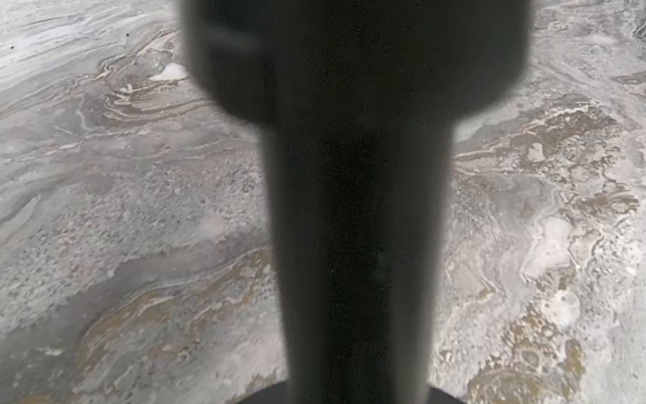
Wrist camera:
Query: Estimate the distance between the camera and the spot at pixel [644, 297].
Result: 7.6 inches
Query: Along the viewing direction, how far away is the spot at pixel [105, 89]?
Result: 11.4 inches
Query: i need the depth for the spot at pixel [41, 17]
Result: 13.9 inches
